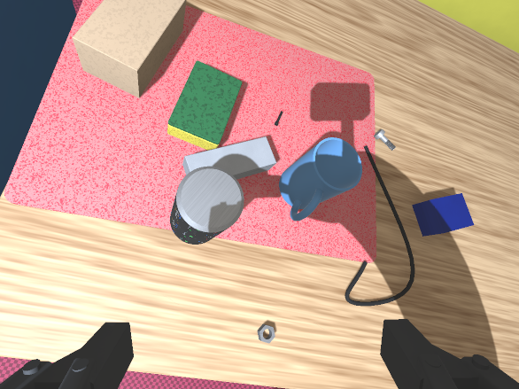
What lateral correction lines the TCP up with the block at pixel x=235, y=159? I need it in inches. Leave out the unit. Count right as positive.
-1.1

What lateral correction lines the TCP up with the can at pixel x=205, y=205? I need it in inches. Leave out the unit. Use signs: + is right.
-1.9

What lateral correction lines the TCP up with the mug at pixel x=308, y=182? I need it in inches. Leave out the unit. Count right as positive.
2.6

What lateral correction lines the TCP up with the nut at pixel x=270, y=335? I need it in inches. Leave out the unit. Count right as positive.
0.7

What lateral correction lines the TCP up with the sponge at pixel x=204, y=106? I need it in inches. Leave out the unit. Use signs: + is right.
-2.8

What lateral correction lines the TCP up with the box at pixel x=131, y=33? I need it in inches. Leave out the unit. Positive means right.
-6.1

